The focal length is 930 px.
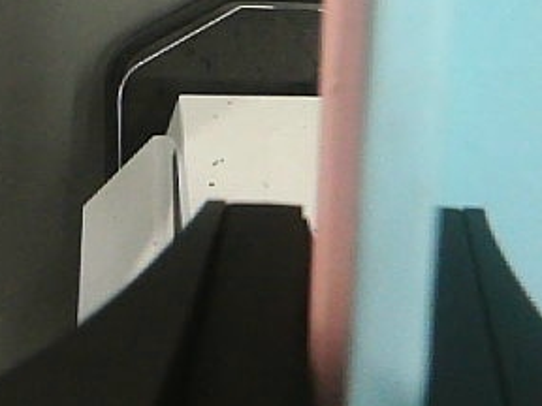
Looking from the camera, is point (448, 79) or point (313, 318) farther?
point (448, 79)

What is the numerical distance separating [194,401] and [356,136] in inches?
1.12

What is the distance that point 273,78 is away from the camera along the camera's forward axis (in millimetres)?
979

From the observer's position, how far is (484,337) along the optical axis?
0.092 metres

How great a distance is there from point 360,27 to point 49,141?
3.240ft

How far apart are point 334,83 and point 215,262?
0.026 metres

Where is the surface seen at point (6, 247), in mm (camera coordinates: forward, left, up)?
(971, 265, -42)

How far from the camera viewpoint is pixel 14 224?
0.956 m

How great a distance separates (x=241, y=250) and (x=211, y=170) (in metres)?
0.805

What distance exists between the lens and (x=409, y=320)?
0.091 m

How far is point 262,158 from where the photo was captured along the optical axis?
912 millimetres

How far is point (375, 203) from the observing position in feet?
0.293

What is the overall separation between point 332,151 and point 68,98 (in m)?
0.978

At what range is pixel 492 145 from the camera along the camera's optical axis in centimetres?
18.0

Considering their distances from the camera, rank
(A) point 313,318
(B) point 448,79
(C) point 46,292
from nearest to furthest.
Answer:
(A) point 313,318 → (B) point 448,79 → (C) point 46,292

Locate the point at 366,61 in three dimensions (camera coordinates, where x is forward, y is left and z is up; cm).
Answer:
(9.0, -0.9, 1.4)

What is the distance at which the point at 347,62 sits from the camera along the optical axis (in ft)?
0.301

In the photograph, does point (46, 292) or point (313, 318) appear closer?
point (313, 318)

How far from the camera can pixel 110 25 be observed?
1.011 metres

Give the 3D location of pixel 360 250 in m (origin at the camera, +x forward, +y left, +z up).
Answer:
(0.090, -0.009, -0.005)

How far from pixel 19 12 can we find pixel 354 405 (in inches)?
38.30

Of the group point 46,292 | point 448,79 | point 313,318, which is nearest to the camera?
point 313,318
